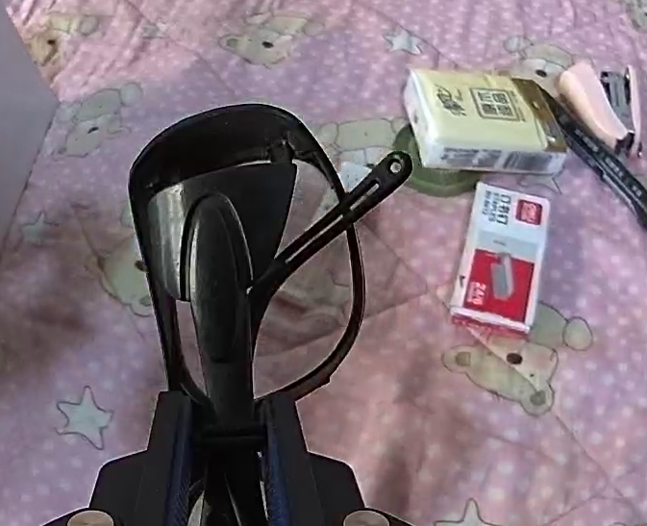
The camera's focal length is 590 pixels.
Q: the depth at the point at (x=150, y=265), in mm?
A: approximately 128 millimeters
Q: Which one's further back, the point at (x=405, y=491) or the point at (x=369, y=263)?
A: the point at (x=369, y=263)
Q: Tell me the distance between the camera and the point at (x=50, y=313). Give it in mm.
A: approximately 279 millimeters
